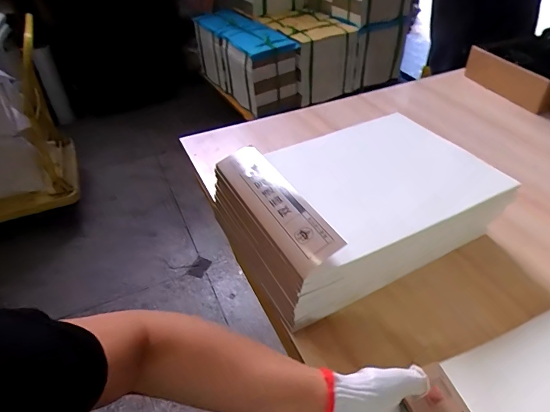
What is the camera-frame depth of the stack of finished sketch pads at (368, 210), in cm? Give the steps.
Edge pixels: (277, 307), (518, 182)
True span across the view ≈ 42.5 cm
Span in pixels = √((518 − 277)² + (307 − 182)²) = 271 px
Focal length ≈ 390 px
Depth = focal length × true span ÷ span in pixels = 390 × 42.5 ÷ 271 = 61.2 cm
